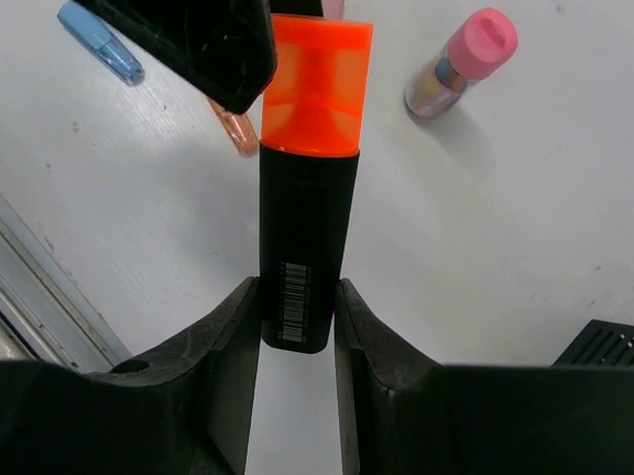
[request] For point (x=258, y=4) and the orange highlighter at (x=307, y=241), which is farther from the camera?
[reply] the orange highlighter at (x=307, y=241)
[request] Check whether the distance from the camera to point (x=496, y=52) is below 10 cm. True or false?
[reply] false
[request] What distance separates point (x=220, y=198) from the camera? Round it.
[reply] approximately 39 cm
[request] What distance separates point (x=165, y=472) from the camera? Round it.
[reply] approximately 6 cm
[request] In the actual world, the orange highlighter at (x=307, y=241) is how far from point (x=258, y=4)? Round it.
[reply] approximately 7 cm
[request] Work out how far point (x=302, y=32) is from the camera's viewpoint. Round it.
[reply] approximately 10 cm
